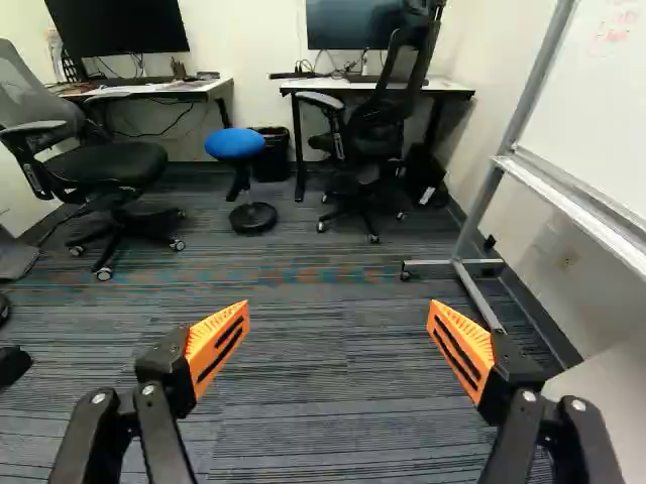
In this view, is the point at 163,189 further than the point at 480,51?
Yes

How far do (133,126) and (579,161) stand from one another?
2.93 m

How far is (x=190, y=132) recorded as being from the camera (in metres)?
2.13

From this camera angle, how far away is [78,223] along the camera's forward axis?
169.8 cm

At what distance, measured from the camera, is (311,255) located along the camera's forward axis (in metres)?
1.48

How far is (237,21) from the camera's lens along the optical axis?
1.64m

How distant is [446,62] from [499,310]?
1.84 meters

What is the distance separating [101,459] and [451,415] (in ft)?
3.48

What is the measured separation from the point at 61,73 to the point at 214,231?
1600mm

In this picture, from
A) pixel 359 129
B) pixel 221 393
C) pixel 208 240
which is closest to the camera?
pixel 221 393

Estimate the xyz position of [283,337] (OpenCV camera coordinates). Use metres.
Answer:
(-0.218, 0.384, 1.081)

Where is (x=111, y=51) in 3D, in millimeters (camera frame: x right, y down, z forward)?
(-1499, -1366, 1579)

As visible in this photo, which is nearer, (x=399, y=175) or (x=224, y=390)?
(x=224, y=390)

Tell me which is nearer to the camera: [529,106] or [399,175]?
[529,106]

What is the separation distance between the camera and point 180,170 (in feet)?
7.61

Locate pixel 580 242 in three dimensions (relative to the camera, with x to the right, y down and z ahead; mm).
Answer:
(964, -37, 910)

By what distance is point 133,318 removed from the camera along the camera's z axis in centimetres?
114.4

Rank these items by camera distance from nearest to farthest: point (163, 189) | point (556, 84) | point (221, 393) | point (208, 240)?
point (556, 84), point (221, 393), point (208, 240), point (163, 189)

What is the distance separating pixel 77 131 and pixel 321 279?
151.0 cm

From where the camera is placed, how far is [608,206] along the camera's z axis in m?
0.57

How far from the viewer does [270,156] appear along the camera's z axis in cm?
205.0

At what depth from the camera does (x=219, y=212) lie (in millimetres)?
1822

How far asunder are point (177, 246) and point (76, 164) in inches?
23.31
